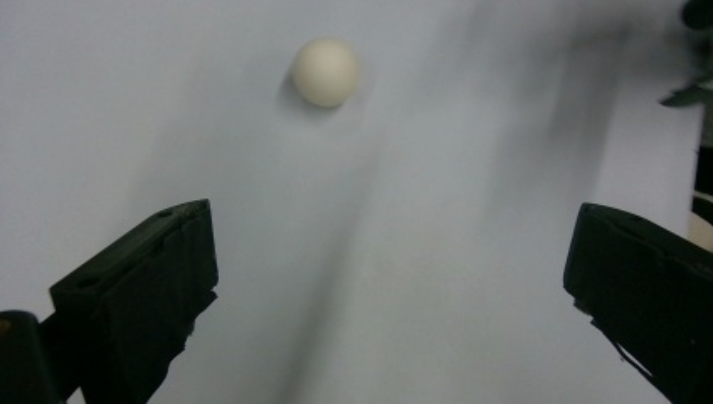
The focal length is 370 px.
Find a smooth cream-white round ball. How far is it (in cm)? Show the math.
Pixel: (325, 68)
Edges: (302, 95), (349, 49)
Span in pixels = √((349 - 302)² + (95 - 49)²) = 66 px
Real span ≈ 3.8 cm
Distance = focal length × real span / span in pixels = 370 × 3.8 / 66 = 21.3 cm
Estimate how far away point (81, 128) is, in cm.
22.5
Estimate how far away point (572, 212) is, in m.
0.239
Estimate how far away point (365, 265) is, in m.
0.223
